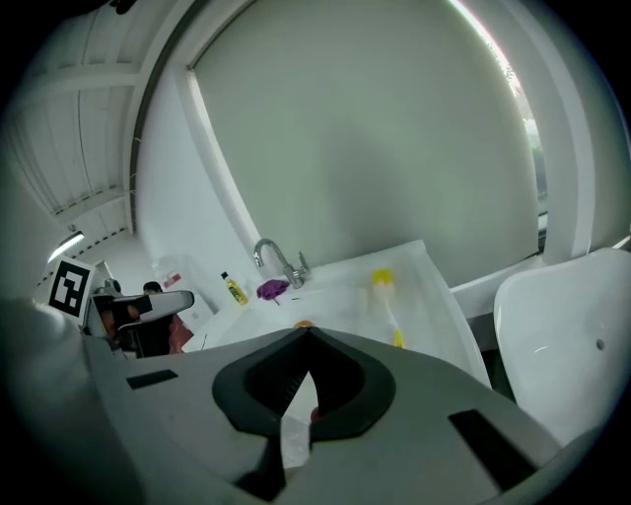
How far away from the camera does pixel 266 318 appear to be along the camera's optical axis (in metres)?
0.679

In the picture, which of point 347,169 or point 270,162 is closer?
point 347,169

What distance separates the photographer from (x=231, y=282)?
73.4 centimetres

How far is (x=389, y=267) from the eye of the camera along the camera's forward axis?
481 mm

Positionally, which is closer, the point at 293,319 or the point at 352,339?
the point at 352,339

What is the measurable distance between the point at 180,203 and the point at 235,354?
123.7cm

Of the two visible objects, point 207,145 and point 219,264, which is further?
point 219,264

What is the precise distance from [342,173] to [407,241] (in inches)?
15.54

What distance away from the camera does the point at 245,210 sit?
780mm

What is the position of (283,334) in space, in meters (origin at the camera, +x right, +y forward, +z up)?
(-0.021, 0.093, -0.056)

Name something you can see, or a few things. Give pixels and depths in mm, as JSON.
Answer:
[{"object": "brush", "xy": [385, 290], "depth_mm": 397}]

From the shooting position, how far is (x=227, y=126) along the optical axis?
0.607 m

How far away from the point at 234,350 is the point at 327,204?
2.090 feet

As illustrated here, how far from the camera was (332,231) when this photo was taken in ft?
2.250

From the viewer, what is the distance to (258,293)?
2.310ft

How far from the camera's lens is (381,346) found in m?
0.072

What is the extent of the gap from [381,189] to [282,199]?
0.450 meters

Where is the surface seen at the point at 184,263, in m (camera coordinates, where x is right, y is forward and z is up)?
(-1.241, 1.175, -0.110)
